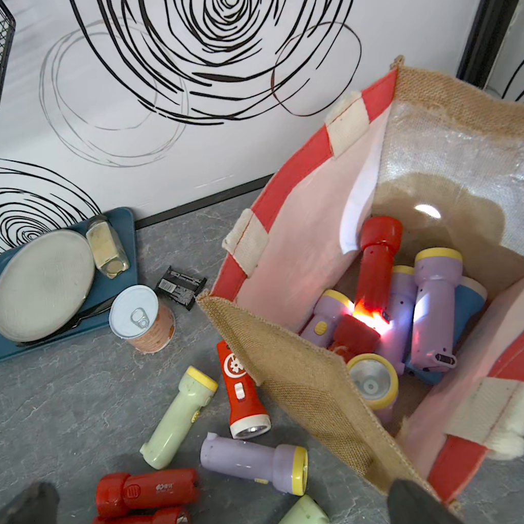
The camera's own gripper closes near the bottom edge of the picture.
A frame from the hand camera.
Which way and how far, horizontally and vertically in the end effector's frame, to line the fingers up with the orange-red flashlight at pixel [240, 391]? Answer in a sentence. To center the orange-red flashlight at pixel [240, 391] on the tool axis, the gripper moves 17 millimetres to the right and 184 millimetres down.
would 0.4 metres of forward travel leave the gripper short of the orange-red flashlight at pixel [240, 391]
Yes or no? No.
